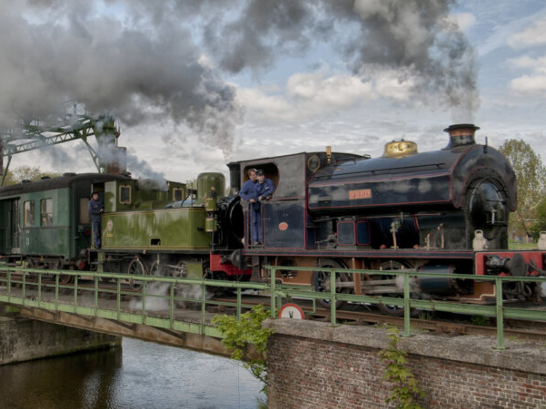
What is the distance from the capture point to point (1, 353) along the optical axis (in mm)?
15384

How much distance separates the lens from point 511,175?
10367mm

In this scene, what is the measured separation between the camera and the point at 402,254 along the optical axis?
30.2 feet

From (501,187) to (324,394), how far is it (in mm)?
4961

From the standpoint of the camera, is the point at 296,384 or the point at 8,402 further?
the point at 8,402

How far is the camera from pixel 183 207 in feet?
43.4

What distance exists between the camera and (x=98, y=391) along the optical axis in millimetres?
14059

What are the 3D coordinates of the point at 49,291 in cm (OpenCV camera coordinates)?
(-675, 264, 1688)

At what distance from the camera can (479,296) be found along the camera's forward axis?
876cm

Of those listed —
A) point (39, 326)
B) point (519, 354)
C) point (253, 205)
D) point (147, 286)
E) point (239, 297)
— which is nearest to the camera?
point (519, 354)

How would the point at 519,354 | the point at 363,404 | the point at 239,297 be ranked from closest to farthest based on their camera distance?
the point at 519,354
the point at 363,404
the point at 239,297

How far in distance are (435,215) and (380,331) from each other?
2.95 m

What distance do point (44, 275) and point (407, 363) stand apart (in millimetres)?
14644

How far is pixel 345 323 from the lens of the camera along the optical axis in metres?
8.60

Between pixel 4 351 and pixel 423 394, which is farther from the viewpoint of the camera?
pixel 4 351

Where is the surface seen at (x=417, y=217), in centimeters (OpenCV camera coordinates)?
(239, 21, 960)

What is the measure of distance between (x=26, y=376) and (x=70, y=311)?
3.93 meters

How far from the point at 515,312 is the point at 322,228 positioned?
16.1 feet

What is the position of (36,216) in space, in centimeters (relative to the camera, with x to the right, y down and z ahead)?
(-751, 38, 1775)

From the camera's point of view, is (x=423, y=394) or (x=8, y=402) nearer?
(x=423, y=394)

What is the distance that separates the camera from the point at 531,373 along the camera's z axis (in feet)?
19.5

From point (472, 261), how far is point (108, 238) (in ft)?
31.8

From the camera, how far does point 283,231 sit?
1093 centimetres
